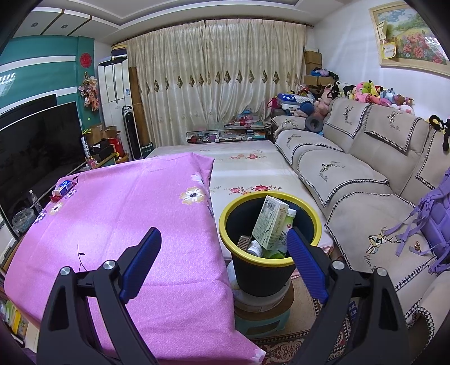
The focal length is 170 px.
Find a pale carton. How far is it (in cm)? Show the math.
Position in the image: (270, 222)
Endpoints: (262, 248), (276, 198)
Span in pixels = √((276 − 262)² + (248 − 198)²) = 52 px
Real span ≈ 12.7 cm
Depth = focal length × real span ÷ span in pixels = 170 × 12.7 ÷ 52 = 41.5 cm
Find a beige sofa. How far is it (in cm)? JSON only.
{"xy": [351, 180], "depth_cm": 83.0}
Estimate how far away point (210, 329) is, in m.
0.152
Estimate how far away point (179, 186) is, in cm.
44.0
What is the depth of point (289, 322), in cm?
61.0
